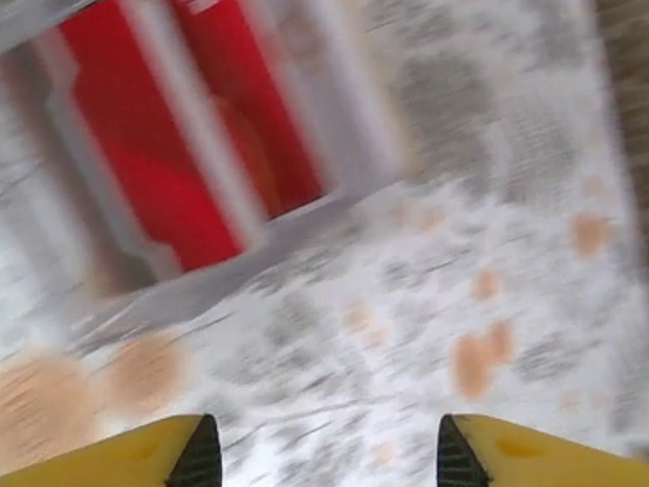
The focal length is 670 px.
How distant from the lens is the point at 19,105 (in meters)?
0.210

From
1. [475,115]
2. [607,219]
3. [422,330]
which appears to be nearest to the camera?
[422,330]

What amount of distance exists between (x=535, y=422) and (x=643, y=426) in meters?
0.211

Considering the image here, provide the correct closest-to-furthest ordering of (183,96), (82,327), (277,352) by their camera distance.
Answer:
(183,96), (82,327), (277,352)

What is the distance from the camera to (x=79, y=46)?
0.193 metres

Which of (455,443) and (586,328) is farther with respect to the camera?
(586,328)

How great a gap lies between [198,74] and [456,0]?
0.299 meters

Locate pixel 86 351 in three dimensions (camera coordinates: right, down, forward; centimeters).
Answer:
(-8.0, 3.6, 22.4)

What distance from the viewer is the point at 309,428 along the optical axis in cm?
29.7

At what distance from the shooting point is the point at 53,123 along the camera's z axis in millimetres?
209

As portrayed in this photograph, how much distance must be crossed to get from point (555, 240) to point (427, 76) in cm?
18.8

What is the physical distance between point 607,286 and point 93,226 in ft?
1.598

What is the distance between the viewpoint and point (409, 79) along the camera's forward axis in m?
0.392

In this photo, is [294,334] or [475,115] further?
[475,115]

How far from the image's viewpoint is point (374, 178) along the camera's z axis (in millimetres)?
223

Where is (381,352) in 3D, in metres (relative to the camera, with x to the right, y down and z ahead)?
(0.029, 0.055, 0.340)

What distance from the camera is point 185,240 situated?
0.204m

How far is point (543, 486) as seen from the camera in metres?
0.071

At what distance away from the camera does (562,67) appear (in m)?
0.577

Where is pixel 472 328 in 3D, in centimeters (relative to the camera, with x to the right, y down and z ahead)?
(8.9, 5.1, 40.8)

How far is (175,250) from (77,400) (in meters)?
0.062

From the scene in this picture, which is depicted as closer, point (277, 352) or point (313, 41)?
point (313, 41)

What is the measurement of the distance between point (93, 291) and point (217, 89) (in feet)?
0.263
